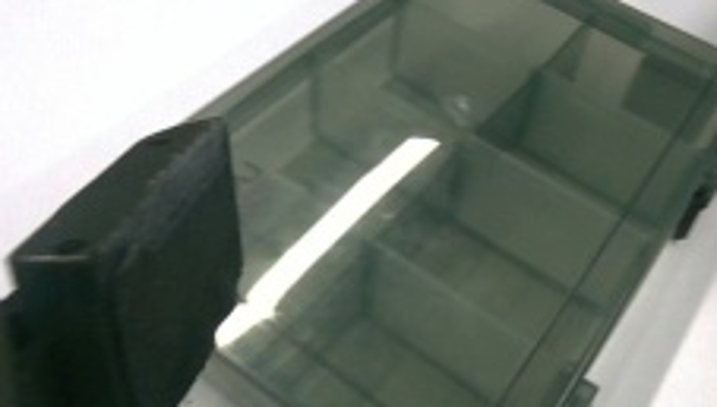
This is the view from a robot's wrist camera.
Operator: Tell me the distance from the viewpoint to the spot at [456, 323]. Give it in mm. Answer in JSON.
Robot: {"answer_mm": 183}
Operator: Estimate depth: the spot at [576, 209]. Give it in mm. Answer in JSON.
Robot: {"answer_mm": 201}
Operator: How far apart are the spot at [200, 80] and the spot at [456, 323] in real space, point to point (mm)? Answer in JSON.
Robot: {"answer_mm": 165}
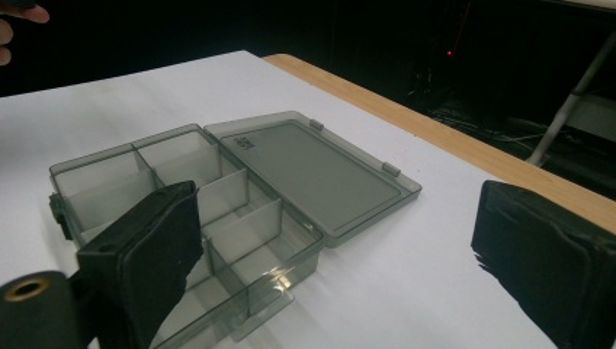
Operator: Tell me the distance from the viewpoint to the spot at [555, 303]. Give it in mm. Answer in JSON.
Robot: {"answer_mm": 64}
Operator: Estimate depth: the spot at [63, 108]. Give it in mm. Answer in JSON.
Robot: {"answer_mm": 413}
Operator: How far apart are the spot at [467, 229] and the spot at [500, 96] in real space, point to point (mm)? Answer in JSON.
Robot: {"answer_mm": 1559}
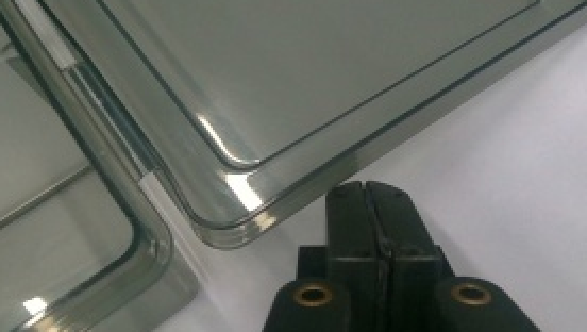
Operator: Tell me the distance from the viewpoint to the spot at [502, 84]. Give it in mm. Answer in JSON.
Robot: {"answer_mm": 130}
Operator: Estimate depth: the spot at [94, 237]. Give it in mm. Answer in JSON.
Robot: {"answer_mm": 119}
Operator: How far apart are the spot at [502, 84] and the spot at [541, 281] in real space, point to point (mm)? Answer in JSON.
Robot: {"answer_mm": 57}
